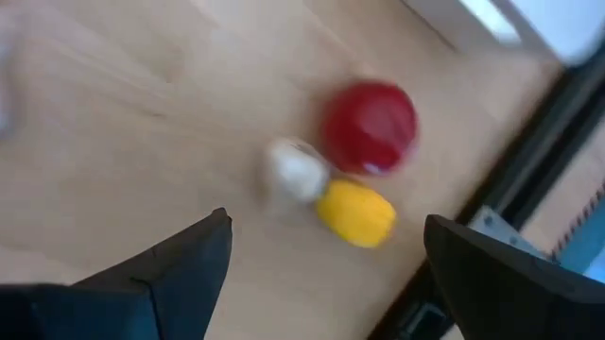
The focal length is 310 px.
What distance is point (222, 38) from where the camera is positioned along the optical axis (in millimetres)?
196

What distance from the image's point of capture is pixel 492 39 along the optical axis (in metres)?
0.211

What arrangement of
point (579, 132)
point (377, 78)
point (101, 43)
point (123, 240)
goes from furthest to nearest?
1. point (579, 132)
2. point (377, 78)
3. point (123, 240)
4. point (101, 43)

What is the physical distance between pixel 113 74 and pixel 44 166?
0.229 ft

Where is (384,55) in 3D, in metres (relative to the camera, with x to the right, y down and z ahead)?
(0.062, -0.091, 0.238)

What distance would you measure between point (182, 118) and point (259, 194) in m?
0.077

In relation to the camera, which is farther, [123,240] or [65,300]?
[123,240]

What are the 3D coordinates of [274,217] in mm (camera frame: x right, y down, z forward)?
(-24, 36, 246)

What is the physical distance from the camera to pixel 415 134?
0.677 feet

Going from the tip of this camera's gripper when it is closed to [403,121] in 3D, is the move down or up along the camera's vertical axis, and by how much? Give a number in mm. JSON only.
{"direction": "up", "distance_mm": 51}

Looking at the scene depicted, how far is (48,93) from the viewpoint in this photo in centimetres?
17.3

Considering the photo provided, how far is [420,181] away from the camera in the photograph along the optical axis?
287 millimetres

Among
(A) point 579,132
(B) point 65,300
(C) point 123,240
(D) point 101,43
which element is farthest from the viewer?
(A) point 579,132

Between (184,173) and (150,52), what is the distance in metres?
0.079

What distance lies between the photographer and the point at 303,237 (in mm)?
261

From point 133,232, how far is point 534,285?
0.224 meters

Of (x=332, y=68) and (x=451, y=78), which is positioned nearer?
(x=332, y=68)

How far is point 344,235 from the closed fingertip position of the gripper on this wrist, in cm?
12.3

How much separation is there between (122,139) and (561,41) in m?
0.280

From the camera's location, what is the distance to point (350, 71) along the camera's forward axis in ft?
0.761

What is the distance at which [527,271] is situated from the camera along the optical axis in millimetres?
67

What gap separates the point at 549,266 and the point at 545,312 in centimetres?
1.4

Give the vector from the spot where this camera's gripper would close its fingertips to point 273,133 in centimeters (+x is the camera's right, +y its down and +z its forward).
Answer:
(-3.3, -4.7, 11.6)

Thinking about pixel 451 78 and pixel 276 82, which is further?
pixel 451 78

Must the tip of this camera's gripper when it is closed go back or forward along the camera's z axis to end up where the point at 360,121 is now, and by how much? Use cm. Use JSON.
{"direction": "forward", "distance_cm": 8.2}

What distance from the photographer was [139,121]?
0.193 meters

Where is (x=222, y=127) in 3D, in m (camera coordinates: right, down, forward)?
(-0.056, -0.031, 0.212)
